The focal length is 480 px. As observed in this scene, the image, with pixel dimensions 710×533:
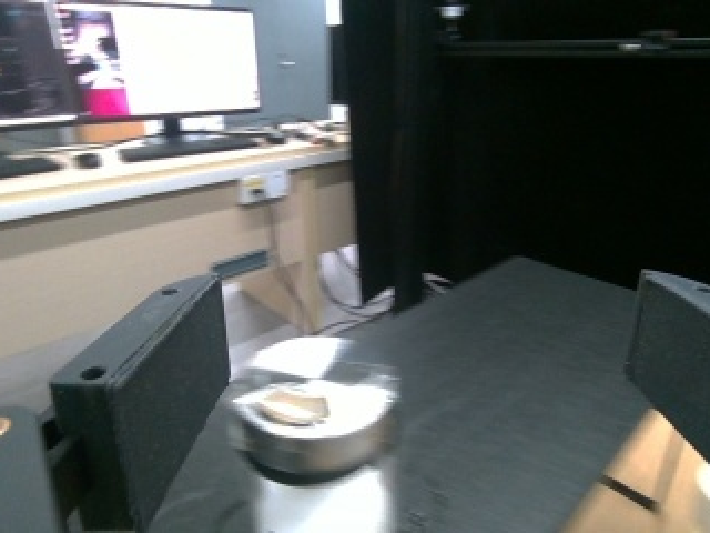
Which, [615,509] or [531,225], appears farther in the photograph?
[531,225]

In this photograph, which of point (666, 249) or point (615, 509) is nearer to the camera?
point (615, 509)

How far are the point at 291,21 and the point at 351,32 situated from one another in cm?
343.4

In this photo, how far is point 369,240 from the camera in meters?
1.490

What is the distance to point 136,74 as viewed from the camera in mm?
1429

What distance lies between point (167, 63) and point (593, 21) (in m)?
1.174

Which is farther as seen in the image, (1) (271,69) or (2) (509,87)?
(1) (271,69)

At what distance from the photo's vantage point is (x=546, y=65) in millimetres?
1114

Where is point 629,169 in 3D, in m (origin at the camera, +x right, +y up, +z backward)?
(0.600, 0.212, -1.025)

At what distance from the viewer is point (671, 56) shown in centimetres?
90.4

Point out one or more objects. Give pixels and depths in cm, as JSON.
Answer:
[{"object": "keyboard", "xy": [187, 143], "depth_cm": 156.8}]

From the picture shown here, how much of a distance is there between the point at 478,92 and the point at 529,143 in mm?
208

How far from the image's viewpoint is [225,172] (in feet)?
4.564

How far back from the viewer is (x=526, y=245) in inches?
49.51

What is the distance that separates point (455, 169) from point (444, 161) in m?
0.054

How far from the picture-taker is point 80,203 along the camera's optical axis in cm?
120.2

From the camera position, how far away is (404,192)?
1427 mm

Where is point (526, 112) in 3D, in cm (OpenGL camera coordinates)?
(43.2, 38.7, -118.8)
